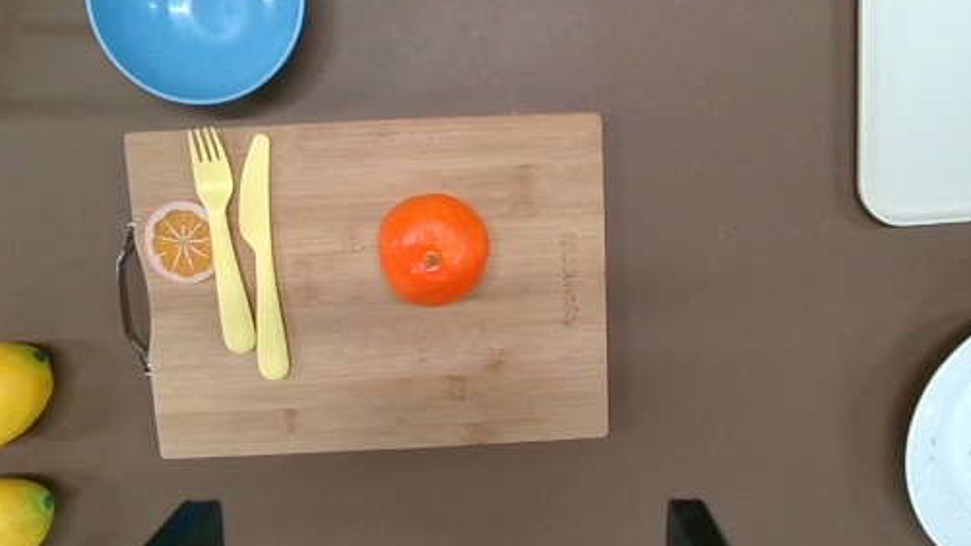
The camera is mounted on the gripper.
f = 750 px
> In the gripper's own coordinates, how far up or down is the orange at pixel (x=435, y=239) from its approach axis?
up 0.031 metres
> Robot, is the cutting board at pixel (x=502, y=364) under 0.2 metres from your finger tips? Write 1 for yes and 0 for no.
0
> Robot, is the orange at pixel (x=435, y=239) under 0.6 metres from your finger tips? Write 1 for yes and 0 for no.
1
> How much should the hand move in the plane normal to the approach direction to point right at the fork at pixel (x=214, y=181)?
left 0.183 metres, up 0.067 metres
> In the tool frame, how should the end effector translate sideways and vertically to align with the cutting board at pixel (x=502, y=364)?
right 0.016 metres, down 0.067 metres
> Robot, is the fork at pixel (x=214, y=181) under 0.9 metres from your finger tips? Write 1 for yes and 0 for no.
1
